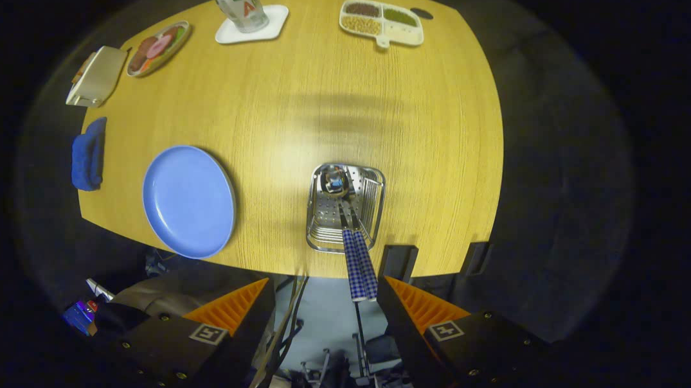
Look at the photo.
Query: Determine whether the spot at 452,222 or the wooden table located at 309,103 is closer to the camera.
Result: The wooden table located at 309,103
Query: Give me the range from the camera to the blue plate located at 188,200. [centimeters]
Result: About 29.8 cm
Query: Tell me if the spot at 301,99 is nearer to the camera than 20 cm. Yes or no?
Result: No
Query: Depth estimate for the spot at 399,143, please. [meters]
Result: About 0.312 m
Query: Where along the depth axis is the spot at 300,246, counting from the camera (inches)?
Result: About 13.1 in
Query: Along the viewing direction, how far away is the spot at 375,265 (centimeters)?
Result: About 34.8 cm
